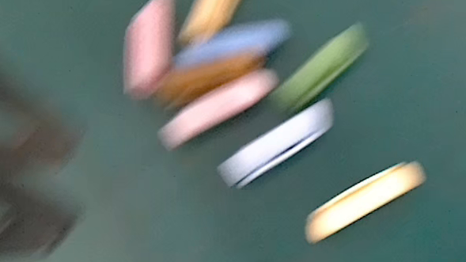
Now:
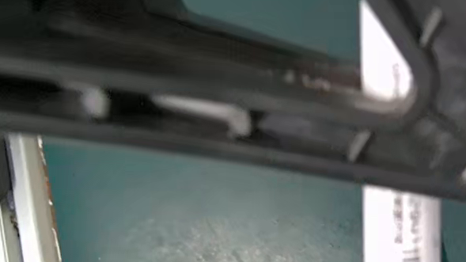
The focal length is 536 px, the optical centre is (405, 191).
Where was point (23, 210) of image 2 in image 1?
out of view
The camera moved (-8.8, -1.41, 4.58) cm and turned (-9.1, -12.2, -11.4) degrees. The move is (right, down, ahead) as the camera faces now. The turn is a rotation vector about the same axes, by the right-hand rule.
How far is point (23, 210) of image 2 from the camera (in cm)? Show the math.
Match in image 1: out of view, so can't triangulate
Depth by eye ≈ 28.7 cm
